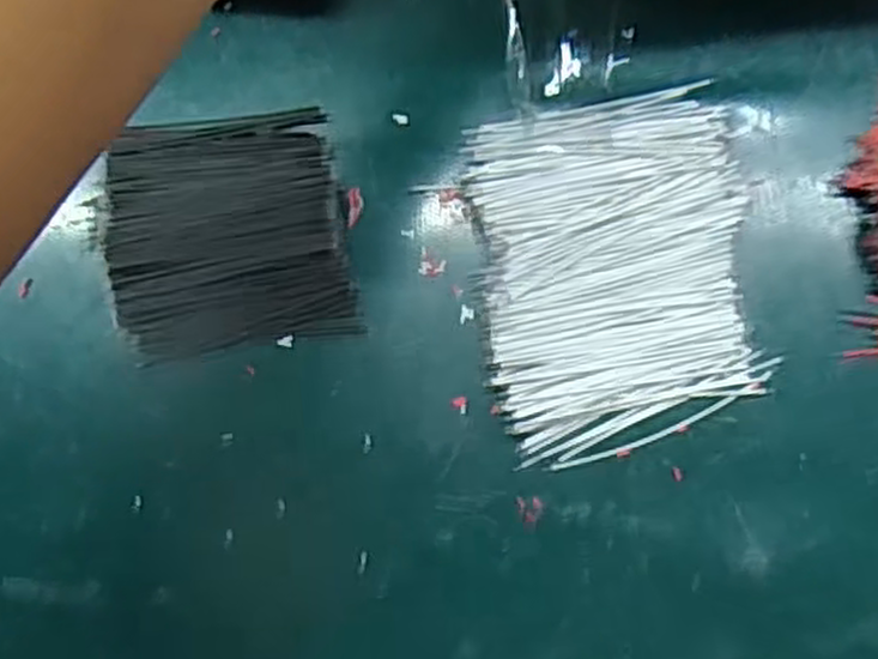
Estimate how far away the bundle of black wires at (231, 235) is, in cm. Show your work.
Edges: (100, 248), (346, 217)
True size ~ 9.0 cm
Size in the image = sqrt((346 - 100)**2 + (248 - 217)**2) = 248 px
Focal length ~ 930 px
Depth = focal length * true size / size in the image = 930 * 9.0 / 248 = 33.8 cm
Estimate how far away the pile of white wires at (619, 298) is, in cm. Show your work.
Edges: (560, 107), (624, 455)
True size ~ 12.3 cm
Size in the image = sqrt((624 - 560)**2 + (455 - 107)**2) = 354 px
Depth = focal length * true size / size in the image = 930 * 12.3 / 354 = 32.3 cm
